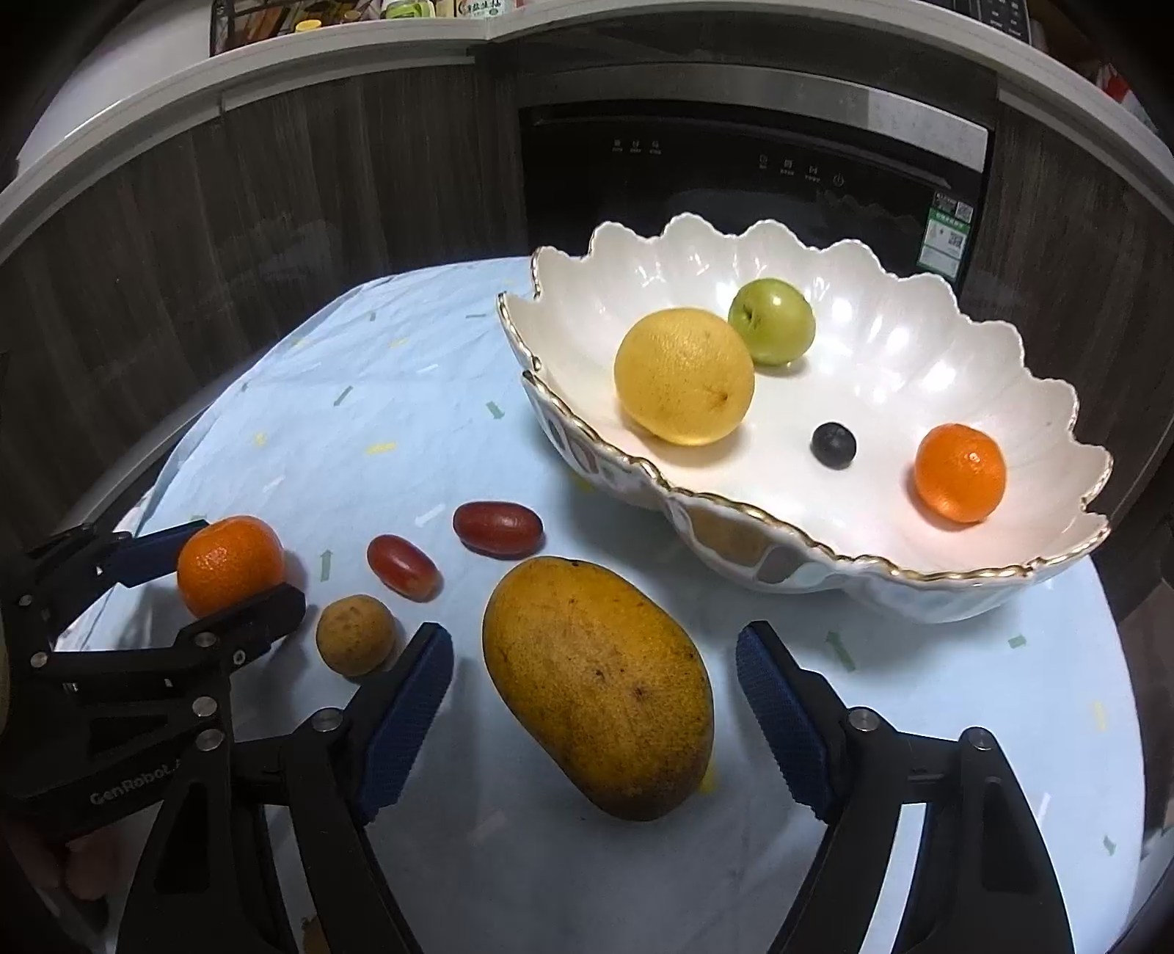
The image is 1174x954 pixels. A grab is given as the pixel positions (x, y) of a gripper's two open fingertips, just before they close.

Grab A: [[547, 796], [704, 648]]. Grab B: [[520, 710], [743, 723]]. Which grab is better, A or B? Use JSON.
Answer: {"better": "A", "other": "finger_hits_object"}

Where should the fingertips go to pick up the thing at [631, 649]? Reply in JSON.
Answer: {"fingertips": [[501, 765], [688, 616]]}

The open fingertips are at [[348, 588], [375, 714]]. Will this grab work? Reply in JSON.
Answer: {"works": true}

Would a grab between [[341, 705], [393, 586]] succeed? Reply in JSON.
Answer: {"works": true}

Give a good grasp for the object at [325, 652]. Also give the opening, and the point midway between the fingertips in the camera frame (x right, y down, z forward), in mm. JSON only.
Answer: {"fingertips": [[357, 697], [377, 592]], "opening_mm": 38, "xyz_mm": [-74, 45, 129]}

